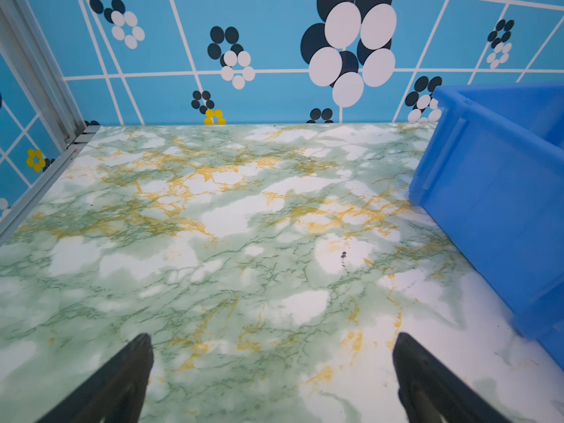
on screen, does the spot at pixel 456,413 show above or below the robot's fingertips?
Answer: below
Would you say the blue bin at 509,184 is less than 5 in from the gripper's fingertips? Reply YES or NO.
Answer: NO
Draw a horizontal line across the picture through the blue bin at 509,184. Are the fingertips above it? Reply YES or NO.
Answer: NO
